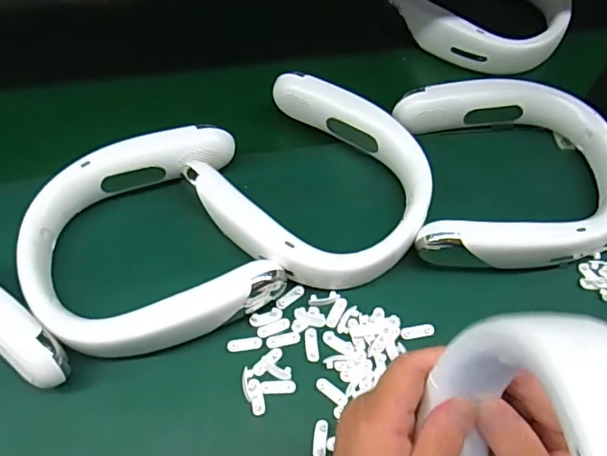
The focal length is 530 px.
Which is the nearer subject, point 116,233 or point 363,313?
point 363,313

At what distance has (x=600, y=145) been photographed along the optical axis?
1.650 ft

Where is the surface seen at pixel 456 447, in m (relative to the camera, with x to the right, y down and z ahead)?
(0.076, 0.109, 0.265)

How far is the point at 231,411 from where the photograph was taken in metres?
0.416

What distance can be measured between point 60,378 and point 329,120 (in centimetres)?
32.9

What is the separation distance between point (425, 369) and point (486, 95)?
1.124 ft

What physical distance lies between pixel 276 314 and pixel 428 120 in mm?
250

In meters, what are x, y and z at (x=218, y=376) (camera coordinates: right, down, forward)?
(-0.068, 0.119, 0.430)

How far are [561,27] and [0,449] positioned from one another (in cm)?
69.2

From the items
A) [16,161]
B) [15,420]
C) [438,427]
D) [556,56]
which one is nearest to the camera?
[438,427]

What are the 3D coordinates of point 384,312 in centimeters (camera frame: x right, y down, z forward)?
(7.0, 7.3, 46.1)

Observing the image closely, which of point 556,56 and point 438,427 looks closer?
point 438,427

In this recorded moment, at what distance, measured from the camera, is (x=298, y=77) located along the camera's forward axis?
531 mm

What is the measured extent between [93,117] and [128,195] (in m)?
0.346

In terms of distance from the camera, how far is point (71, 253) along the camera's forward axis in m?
0.493

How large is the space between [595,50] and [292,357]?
488 millimetres

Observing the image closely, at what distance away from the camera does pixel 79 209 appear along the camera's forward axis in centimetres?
49.1

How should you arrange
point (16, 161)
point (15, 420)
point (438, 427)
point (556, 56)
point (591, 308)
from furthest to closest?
point (16, 161) → point (556, 56) → point (591, 308) → point (15, 420) → point (438, 427)

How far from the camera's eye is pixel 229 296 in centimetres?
41.5

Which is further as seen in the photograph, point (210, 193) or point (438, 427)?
point (210, 193)

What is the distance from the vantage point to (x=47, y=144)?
807mm

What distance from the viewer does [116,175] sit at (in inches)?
19.32

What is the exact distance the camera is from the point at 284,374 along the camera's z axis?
0.431 meters
